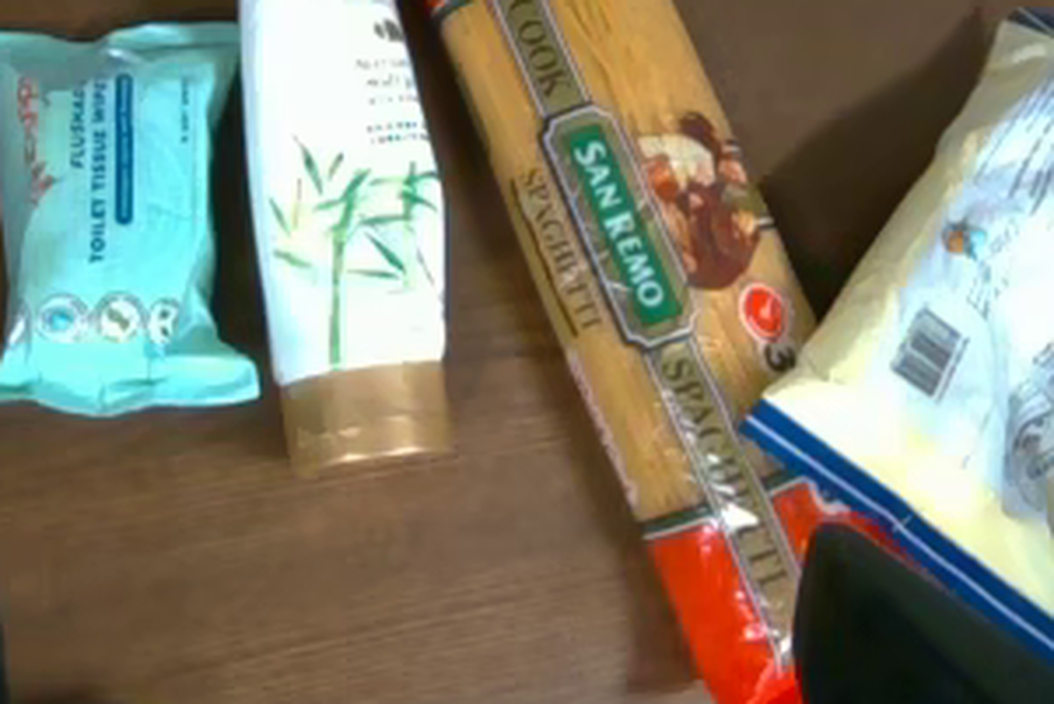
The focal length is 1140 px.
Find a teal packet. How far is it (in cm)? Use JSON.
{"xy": [103, 106], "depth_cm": 33.6}
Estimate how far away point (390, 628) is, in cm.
34.2
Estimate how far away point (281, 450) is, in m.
0.352
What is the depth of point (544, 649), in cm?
35.0
